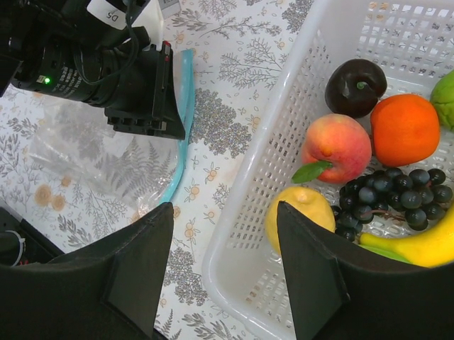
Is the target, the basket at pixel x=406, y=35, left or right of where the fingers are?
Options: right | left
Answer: right
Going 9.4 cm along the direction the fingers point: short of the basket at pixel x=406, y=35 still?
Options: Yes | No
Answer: Yes
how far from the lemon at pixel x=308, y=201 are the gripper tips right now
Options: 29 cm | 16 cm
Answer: 16 cm
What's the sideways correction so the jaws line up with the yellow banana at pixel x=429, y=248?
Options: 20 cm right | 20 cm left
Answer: 20 cm right
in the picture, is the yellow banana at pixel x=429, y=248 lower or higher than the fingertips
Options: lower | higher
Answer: lower
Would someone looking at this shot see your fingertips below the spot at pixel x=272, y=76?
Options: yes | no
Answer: yes
